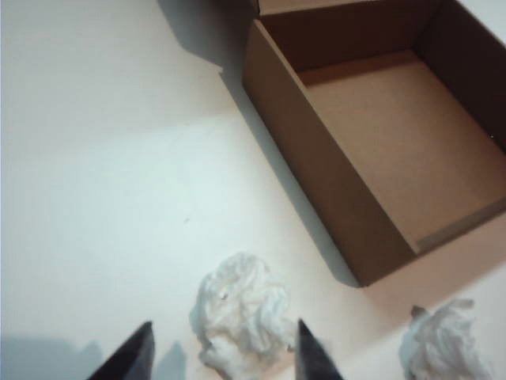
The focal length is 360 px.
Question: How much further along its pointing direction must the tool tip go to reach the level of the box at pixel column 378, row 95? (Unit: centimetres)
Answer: Around 26.2cm

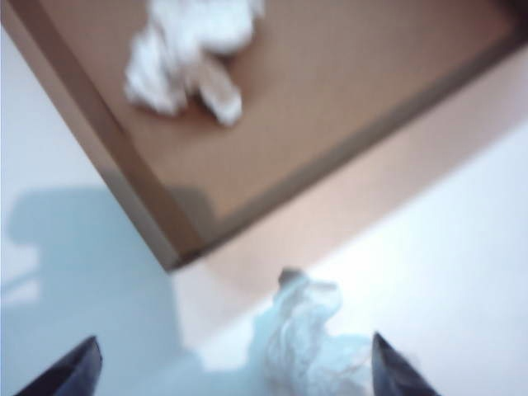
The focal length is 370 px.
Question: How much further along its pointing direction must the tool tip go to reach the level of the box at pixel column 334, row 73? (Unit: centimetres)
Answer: Around 12.0cm

